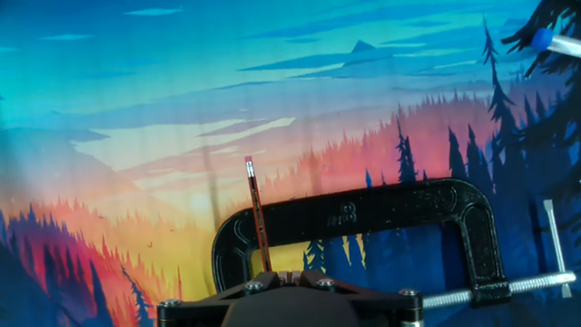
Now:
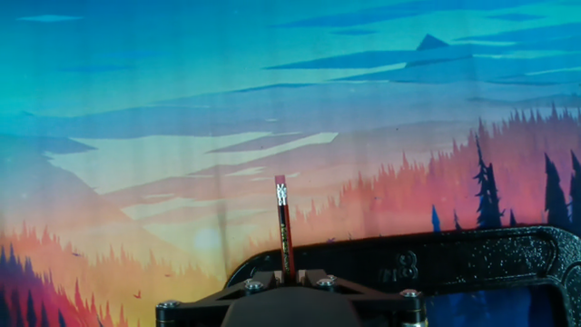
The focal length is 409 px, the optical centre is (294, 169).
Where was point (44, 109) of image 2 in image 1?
[68, 108]
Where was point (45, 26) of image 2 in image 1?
[63, 42]
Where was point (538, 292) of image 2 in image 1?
[444, 226]
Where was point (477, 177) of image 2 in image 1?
[398, 147]
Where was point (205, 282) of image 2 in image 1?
[200, 235]
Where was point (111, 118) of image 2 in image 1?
[120, 113]
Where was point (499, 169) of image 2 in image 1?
[414, 140]
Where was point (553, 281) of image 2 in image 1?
[454, 218]
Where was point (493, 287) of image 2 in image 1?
[409, 226]
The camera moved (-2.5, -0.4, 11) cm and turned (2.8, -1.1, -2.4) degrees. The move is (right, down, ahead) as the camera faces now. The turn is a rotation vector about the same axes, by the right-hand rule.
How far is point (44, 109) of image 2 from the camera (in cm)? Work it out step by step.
In image 1: (68, 108)
Lens distortion: small
With the camera's turn undone = (68, 108) rotated by (-2.8, 1.1, 2.4) degrees = (82, 120)
Shift in x = 82 − 44 = 38 px
Pixels from centre = 82 − 294 = -212 px
Depth = (focal length × move right − pixels from centre × move ahead) ÷ shift = (409 × (-2.5) − (-212) × 11) ÷ 38 = (-1022.5 − (-2332)) ÷ 38 = 1309.5 ÷ 38 = 34.5 cm
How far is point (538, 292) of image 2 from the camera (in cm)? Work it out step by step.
In image 1: (444, 226)
Lens distortion: small
With the camera's turn undone = (444, 226) rotated by (-2.8, 1.1, 2.4) degrees = (451, 254)
Shift in x = 451 − 538 = -87 px
Pixels from centre = 451 − 294 = 157 px
Depth = (focal length × move right − pixels from centre × move ahead) ÷ shift = (409 × (-2.5) − 157 × 11) ÷ (-87) = (-1022.5 − 1727) ÷ (-87) = -2749.5 ÷ (-87) = 31.6 cm
